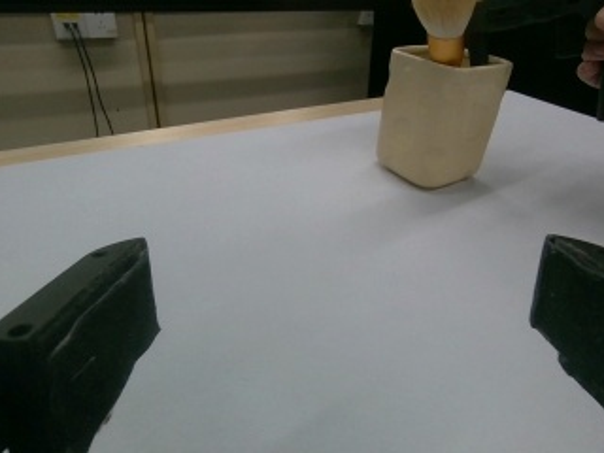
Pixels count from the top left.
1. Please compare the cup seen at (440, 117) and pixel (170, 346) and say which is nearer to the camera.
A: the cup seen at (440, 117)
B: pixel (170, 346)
B: pixel (170, 346)
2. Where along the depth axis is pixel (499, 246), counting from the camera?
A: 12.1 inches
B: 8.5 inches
A: 12.1 inches
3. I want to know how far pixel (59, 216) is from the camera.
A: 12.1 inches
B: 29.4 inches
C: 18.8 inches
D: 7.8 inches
A: 12.1 inches
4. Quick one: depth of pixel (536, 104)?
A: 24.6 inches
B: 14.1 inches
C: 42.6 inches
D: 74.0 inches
A: 24.6 inches
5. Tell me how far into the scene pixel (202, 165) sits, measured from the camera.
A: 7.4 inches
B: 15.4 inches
B: 15.4 inches
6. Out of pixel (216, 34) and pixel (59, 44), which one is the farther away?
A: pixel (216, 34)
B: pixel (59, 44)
A: pixel (216, 34)
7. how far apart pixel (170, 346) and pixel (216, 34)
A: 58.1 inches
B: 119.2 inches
A: 58.1 inches
